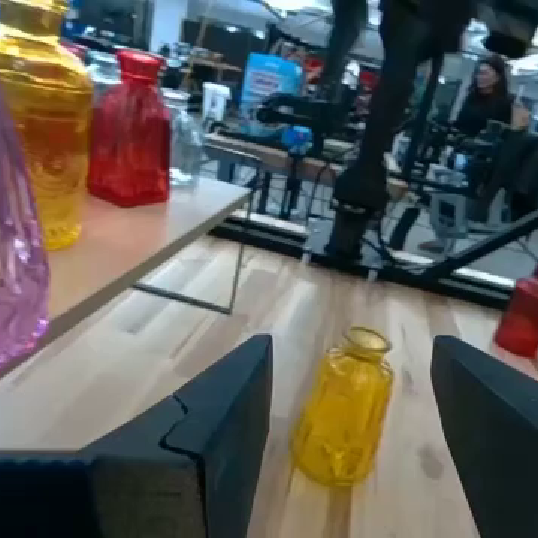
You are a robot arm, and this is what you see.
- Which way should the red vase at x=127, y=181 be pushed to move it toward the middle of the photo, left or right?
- Right.
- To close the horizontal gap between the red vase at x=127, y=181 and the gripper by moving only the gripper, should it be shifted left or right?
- Left.
